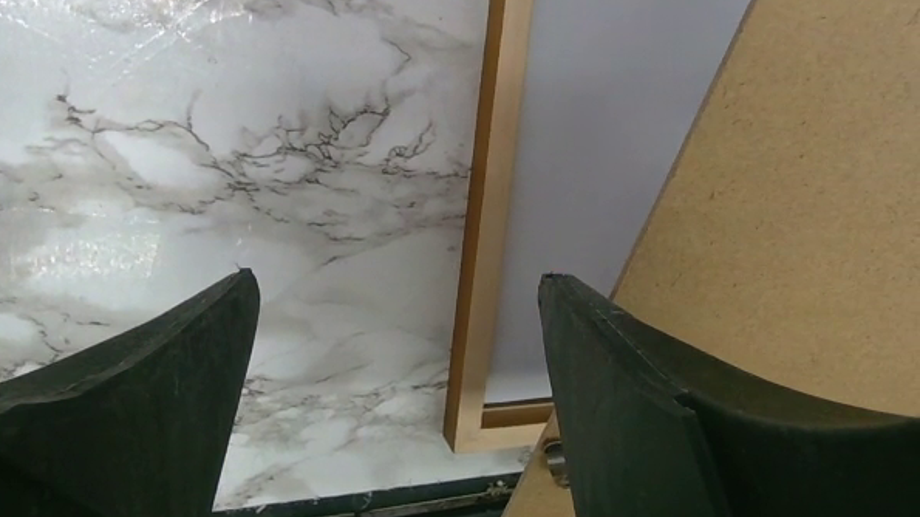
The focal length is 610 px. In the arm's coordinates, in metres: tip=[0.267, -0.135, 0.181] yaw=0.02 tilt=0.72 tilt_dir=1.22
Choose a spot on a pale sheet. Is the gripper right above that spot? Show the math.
Pale sheet: pixel (626, 20)
Where the gripper would land: (314, 184)
Offset right in the image ≈ 0.174 m
Offset up in the image ≈ 0.083 m
Image right, in the arm's axes = (cos(yaw), sin(yaw)) = (cos(0.02), sin(0.02)) = (1.000, 0.020)
Image up, in the arm's axes = (-sin(yaw), cos(yaw)) = (-0.020, 1.000)
Move = offset right * image right + offset up * image up = 0.174 * (1.000, 0.020) + 0.083 * (-0.020, 1.000) = (0.172, 0.086) m
Target = tip + move = (0.267, -0.135) + (0.172, 0.086) = (0.439, -0.049) m
Length of the move = sqrt(0.172^2 + 0.086^2) = 0.192 m
Lined up (within 0.02 m)? 0.192 >= 0.02, so no
